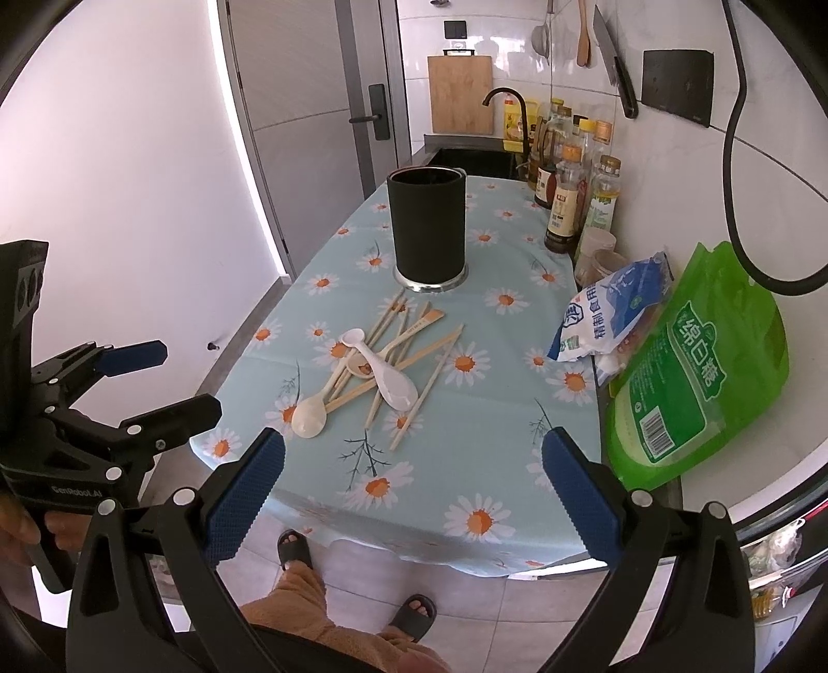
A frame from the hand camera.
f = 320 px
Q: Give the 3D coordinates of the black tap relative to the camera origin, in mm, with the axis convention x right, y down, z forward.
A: (314, -876, 804)
